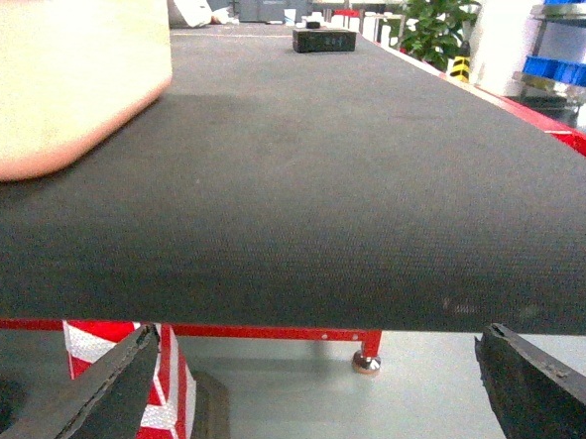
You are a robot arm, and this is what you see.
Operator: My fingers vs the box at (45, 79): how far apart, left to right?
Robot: Left 0.140 meters
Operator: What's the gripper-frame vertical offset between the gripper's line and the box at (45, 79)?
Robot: Up 0.041 meters
